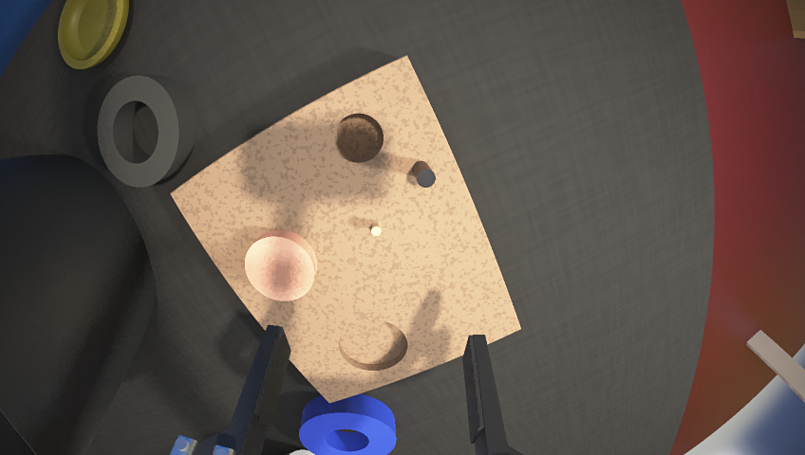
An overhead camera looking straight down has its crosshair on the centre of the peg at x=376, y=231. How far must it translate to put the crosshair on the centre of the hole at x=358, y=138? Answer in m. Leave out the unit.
0.041
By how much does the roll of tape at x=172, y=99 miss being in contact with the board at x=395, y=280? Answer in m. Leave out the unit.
0.009
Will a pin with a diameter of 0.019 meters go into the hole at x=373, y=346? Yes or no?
Yes
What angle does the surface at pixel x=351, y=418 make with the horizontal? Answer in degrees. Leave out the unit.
1
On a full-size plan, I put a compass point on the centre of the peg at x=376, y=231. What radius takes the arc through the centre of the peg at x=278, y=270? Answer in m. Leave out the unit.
0.051
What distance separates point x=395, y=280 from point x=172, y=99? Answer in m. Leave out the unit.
0.142
